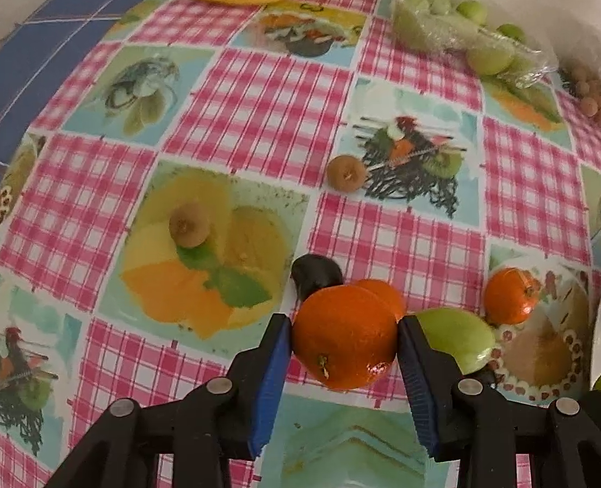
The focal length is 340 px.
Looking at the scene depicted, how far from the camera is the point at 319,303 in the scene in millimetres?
110

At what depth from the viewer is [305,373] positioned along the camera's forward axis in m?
0.18

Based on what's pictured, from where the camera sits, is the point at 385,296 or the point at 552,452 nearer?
the point at 552,452

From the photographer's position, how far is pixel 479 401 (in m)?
0.06

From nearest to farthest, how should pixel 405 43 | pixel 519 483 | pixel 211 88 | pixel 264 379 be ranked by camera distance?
pixel 264 379, pixel 519 483, pixel 211 88, pixel 405 43

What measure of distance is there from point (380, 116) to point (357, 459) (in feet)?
0.80

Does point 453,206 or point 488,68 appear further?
point 488,68

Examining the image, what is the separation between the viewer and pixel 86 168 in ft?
0.72

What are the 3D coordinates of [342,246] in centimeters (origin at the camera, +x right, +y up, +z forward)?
(2.6, -0.2, 20.7)

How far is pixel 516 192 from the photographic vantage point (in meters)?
0.23

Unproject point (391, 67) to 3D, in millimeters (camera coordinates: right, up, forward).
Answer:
(80, 162, 266)

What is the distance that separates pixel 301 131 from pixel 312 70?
0.07 metres

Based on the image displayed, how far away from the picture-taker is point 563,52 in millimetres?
300

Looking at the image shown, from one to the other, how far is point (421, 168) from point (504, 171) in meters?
0.08

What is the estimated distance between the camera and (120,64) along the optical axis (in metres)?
0.26

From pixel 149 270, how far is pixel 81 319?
60 mm

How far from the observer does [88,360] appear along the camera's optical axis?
171 millimetres

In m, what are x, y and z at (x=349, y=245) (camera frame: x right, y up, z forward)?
(0.031, -0.001, 0.207)

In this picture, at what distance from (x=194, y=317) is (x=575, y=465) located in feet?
0.62

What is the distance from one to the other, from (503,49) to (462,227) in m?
0.18

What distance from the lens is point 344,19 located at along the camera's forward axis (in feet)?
0.98

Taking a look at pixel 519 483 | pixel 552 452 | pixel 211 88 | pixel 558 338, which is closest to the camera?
pixel 552 452

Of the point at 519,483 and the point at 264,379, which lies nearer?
the point at 264,379
